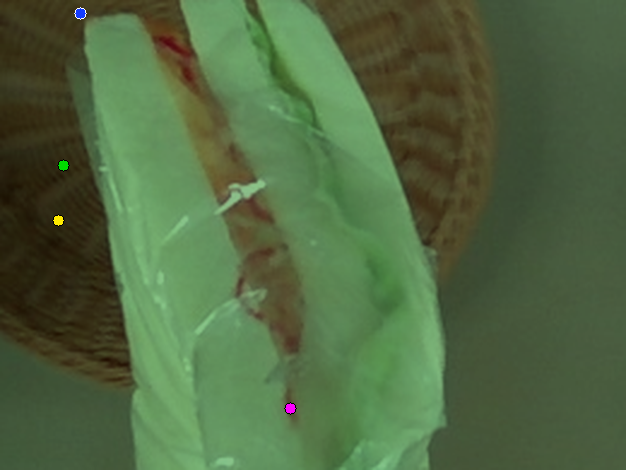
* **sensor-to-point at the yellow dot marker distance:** 512 millimeters
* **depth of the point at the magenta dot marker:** 132 millimeters
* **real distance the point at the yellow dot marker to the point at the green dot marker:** 31 millimeters
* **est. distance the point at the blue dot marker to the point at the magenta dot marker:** 379 millimeters
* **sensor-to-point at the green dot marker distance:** 502 millimeters
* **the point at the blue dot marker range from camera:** 470 millimeters
